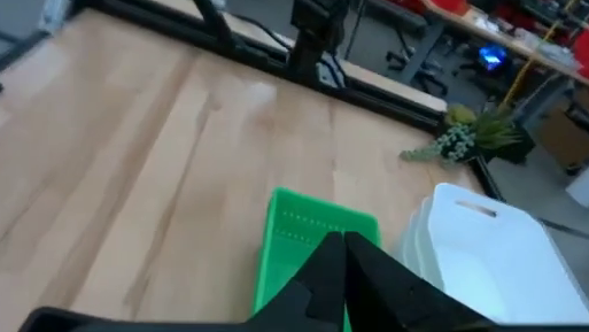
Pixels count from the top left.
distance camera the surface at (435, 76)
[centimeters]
323.2 cm
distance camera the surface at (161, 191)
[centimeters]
38.8 cm
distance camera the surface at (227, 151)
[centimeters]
47.0 cm
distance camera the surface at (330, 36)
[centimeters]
62.6 cm
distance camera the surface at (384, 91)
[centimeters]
73.5 cm
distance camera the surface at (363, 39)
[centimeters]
332.2 cm
